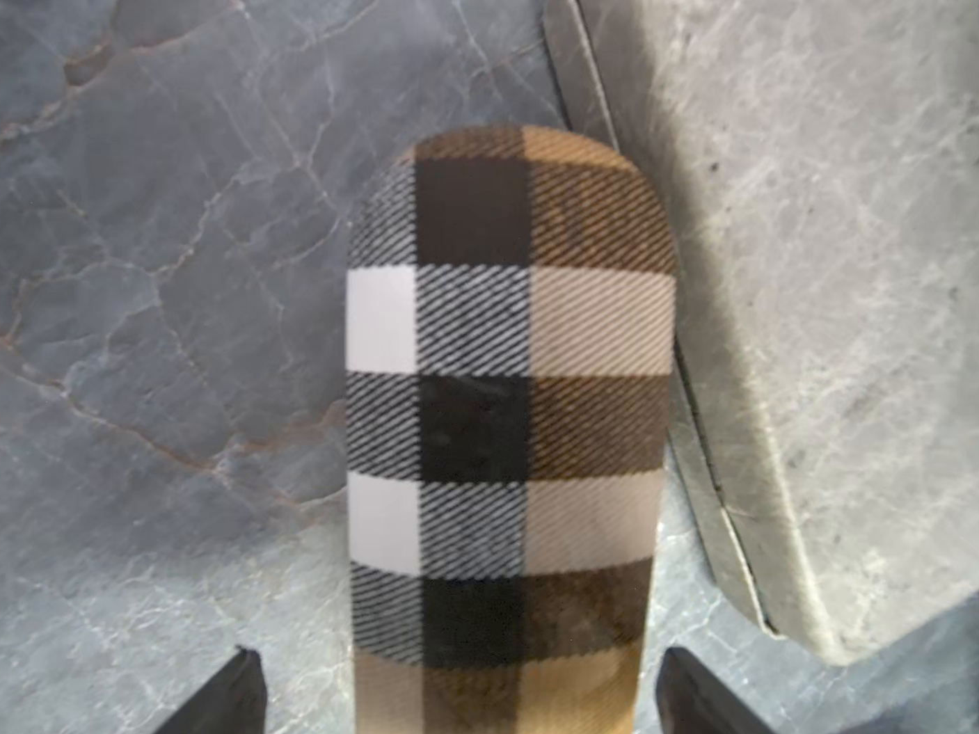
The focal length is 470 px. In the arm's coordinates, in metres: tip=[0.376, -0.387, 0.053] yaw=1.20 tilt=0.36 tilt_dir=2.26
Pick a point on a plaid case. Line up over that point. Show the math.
Plaid case: at (513, 265)
Where the gripper would land: (451, 676)
Offset right in the image ≈ 0.008 m
Offset up in the image ≈ 0.074 m
Image right, in the arm's axes = (cos(yaw), sin(yaw)) = (cos(1.20), sin(1.20)) = (0.362, 0.932)
Image up, in the arm's axes = (-sin(yaw), cos(yaw)) = (-0.932, 0.362)
Move = offset right · image right + offset up · image up = 0.008 · (0.362, 0.932) + 0.074 · (-0.932, 0.362) = (-0.066, 0.034) m
Goal = tip + move = (0.376, -0.387) + (-0.066, 0.034) = (0.310, -0.353) m
Length of the move = √((-0.066)² + 0.034²) = 0.074 m
Lined up before moving (within 0.02 m)? 0.074 ≥ 0.02, so no
